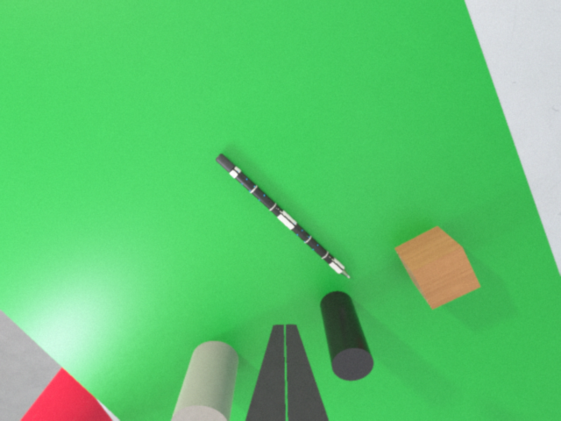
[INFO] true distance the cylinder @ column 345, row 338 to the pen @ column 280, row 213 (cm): 10
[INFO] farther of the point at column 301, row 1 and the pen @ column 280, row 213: pen @ column 280, row 213
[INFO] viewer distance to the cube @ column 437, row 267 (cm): 23
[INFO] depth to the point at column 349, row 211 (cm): 25
